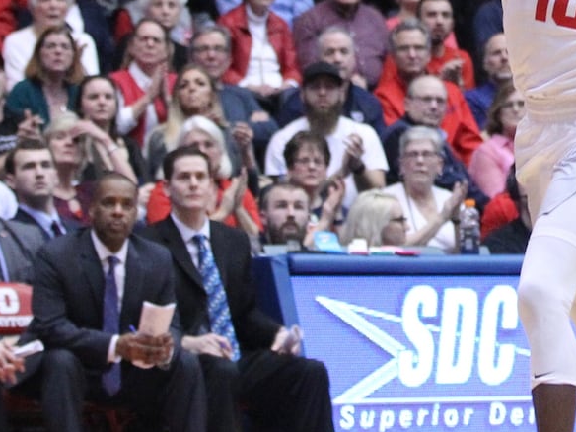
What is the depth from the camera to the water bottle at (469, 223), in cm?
1271.9
